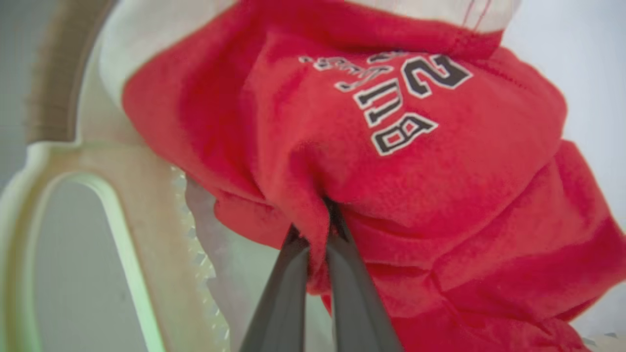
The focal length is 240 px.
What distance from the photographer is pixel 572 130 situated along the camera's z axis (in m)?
0.129

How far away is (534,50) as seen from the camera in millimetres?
123

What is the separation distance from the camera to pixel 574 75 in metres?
0.123

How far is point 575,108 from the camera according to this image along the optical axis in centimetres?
12.7

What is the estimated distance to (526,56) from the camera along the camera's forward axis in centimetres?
12.5
